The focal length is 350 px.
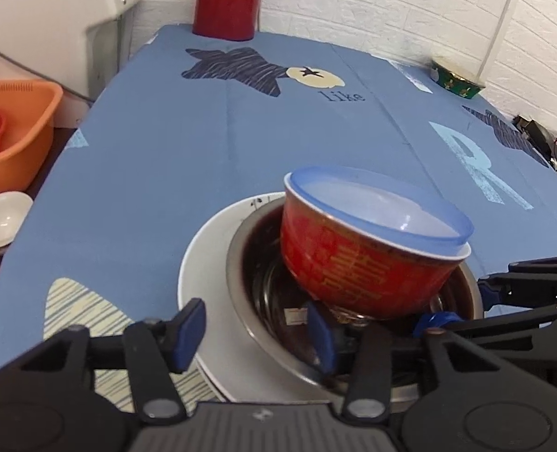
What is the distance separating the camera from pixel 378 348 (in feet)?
0.288

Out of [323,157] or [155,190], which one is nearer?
[155,190]

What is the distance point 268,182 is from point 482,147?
0.434 metres

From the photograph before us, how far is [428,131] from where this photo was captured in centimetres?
50.7

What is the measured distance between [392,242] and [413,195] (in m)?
0.064

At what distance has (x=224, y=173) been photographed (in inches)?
12.72

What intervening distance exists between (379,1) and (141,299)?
2.770 feet

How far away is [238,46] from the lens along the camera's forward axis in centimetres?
61.8

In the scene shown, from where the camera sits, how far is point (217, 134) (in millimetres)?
368

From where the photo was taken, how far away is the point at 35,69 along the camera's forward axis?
0.508 metres

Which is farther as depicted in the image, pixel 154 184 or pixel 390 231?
pixel 154 184

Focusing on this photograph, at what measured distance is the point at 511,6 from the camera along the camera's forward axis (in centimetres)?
67.7

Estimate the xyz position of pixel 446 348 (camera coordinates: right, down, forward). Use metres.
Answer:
(0.045, 0.033, 0.082)

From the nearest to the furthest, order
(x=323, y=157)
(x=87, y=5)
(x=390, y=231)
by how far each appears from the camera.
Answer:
(x=390, y=231)
(x=323, y=157)
(x=87, y=5)

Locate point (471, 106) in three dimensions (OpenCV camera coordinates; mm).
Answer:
(461, -282, 705)

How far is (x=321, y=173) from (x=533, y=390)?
0.139m

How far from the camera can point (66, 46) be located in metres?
0.493
